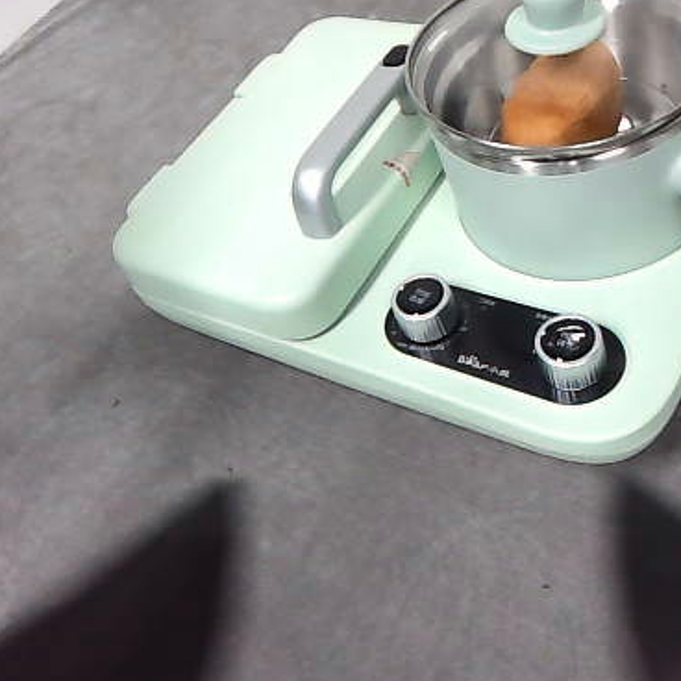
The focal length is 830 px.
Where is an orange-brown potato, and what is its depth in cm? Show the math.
Position in the image: (567, 100)
Opposite edges: (502, 109), (620, 85)
Span in the image = √((620 - 502)² + (109 - 85)²) = 120 px
Actual span ≈ 6.0 cm
Distance from the camera = focal length · actual span / span in the image = 830 · 6.0 / 120 = 41.5 cm
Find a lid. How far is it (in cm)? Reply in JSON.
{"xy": [210, 245], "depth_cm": 49.5}
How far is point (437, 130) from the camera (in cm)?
41.8
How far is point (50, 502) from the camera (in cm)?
51.9
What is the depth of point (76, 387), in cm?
57.6
